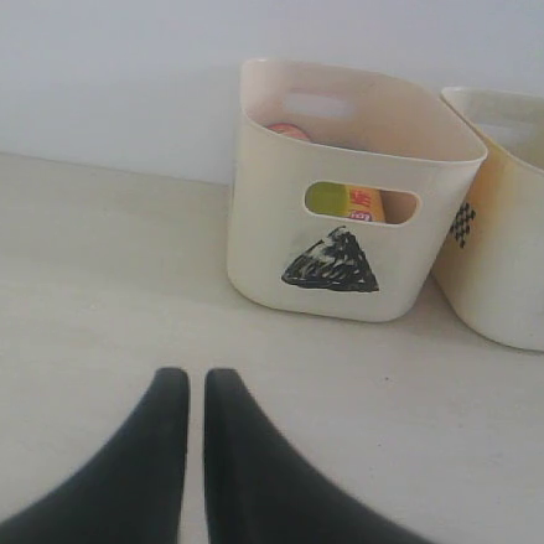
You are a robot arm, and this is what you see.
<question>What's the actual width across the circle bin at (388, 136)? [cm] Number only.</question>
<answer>15.6</answer>
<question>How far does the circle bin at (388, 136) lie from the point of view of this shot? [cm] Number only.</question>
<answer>60.2</answer>
